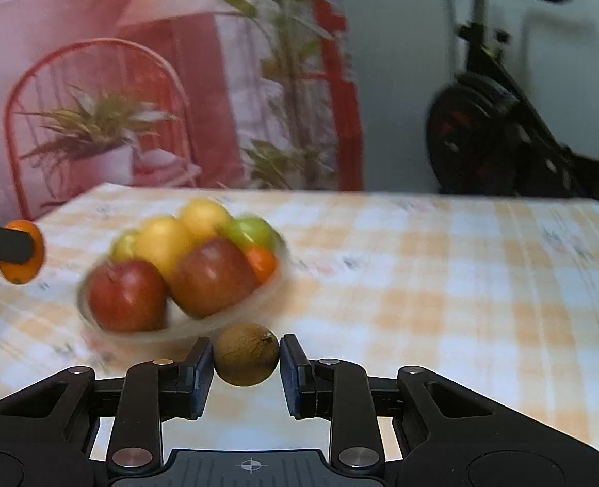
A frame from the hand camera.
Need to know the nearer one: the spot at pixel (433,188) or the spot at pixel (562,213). The spot at pixel (562,213)
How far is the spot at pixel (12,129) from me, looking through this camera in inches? 23.4 inches
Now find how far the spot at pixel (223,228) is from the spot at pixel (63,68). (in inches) 23.1 inches
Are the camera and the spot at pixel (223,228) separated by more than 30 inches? No
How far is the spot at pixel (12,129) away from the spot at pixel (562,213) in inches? 36.8 inches
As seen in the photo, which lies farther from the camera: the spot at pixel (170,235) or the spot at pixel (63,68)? The spot at pixel (63,68)
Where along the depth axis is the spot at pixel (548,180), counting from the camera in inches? 37.3 inches
